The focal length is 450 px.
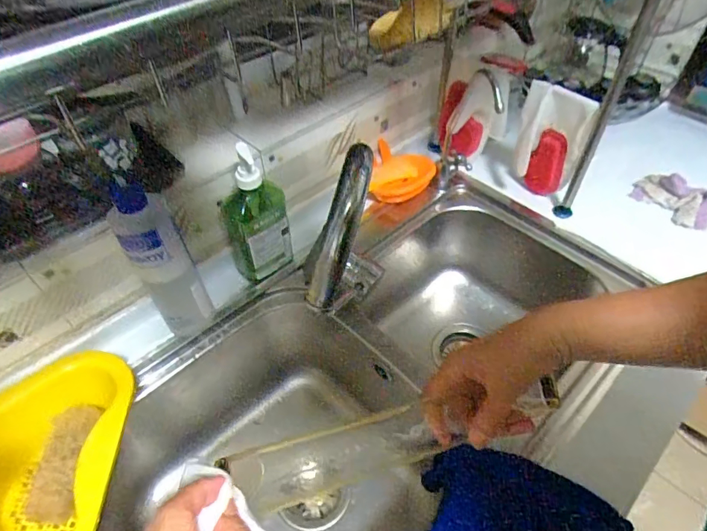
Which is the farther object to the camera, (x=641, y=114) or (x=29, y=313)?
(x=641, y=114)

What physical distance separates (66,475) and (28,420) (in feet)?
0.244

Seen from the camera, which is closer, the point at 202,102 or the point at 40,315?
the point at 40,315

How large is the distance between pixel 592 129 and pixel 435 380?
45.4 centimetres

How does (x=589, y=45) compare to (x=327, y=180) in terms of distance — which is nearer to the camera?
(x=327, y=180)

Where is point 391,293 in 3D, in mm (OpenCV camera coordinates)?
(71, 52, 840)

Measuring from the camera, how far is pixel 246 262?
63.9 centimetres

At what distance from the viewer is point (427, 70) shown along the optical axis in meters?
0.780

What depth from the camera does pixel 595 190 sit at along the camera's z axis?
1026 millimetres

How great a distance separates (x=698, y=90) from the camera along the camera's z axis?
0.862m

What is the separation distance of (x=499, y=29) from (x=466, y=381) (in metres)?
0.693

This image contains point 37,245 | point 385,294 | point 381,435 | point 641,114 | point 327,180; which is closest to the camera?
point 381,435

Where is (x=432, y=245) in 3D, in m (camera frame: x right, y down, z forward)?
(0.153, -0.038, 0.870)

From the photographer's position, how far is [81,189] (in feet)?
1.643

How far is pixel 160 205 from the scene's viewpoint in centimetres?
51.4

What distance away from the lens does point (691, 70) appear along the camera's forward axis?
89.3 centimetres

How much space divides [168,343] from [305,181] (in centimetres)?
31.5

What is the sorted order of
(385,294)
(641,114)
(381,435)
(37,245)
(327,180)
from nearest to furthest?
(381,435) → (37,245) → (327,180) → (385,294) → (641,114)

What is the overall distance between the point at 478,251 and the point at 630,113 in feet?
1.448

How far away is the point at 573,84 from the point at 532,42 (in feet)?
0.410

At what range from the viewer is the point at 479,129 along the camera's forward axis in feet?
2.585

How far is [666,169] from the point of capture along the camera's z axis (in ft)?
3.276

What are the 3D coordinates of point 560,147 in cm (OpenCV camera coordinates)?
(31.9, -18.2, 69.5)
